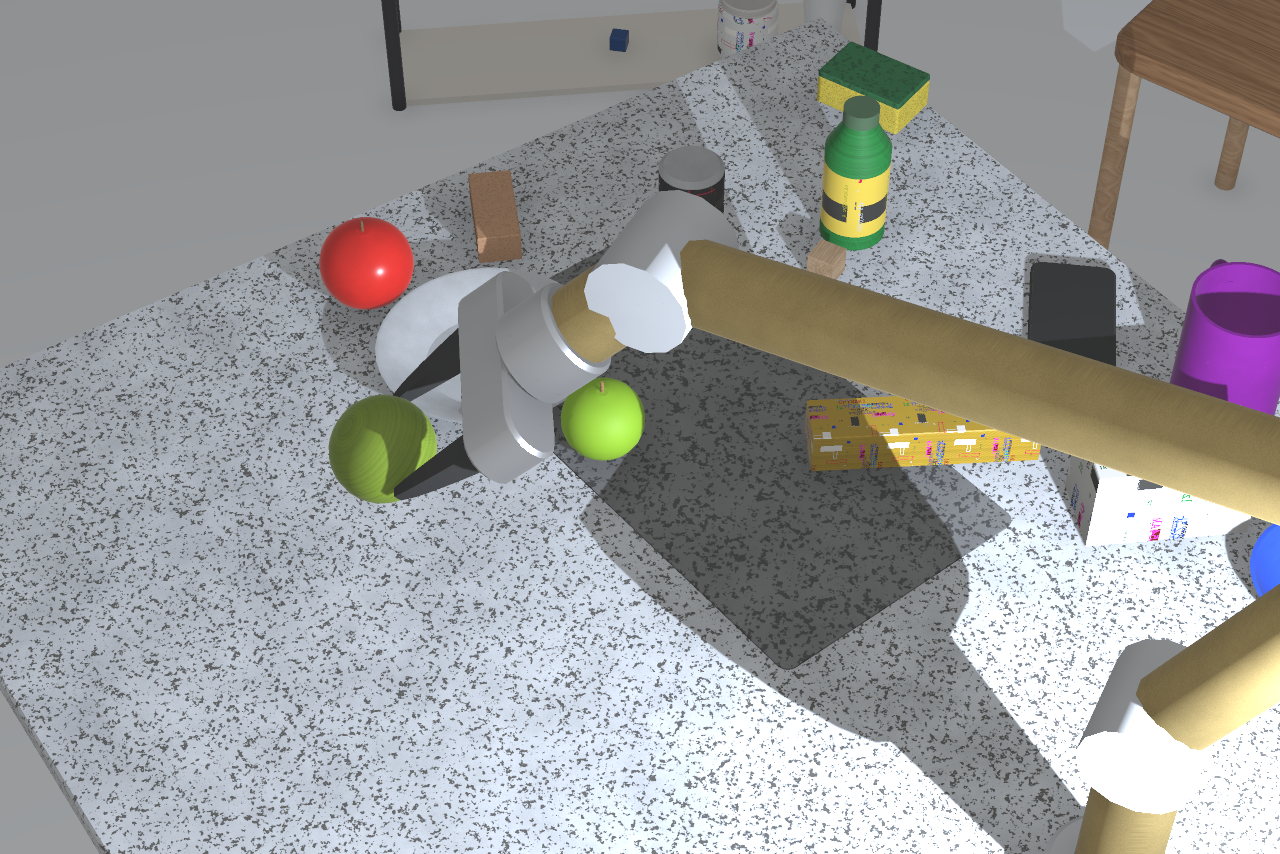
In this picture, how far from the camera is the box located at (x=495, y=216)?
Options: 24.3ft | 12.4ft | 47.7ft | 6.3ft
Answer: 6.3ft
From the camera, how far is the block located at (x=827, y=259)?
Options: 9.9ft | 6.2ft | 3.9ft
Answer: 6.2ft
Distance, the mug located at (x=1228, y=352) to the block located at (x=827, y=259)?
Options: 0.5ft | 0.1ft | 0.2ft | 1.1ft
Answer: 1.1ft
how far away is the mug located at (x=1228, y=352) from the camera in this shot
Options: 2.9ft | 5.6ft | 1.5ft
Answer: 5.6ft
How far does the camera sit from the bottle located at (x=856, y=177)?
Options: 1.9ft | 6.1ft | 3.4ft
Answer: 6.1ft
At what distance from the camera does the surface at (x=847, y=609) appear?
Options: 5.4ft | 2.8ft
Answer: 5.4ft
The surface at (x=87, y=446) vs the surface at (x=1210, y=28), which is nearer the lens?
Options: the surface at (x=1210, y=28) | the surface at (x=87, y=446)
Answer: the surface at (x=87, y=446)
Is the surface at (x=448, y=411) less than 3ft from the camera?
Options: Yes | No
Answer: No
